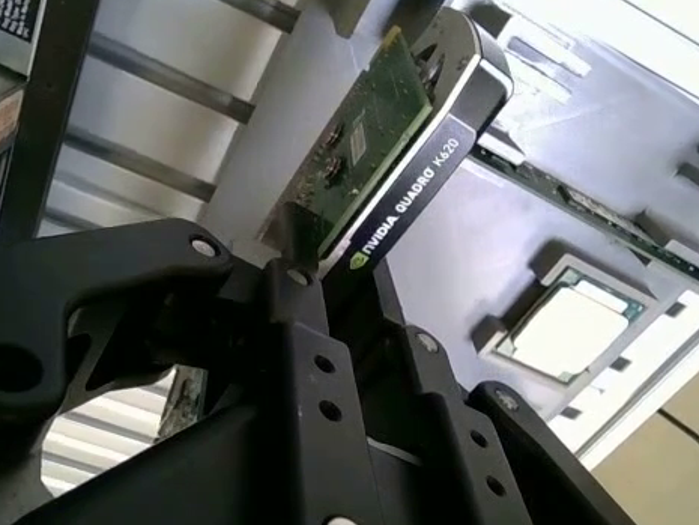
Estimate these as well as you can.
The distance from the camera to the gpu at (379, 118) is 14cm.
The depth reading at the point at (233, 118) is 24cm.
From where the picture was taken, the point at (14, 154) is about 22cm away.
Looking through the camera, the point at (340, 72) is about 23cm away.
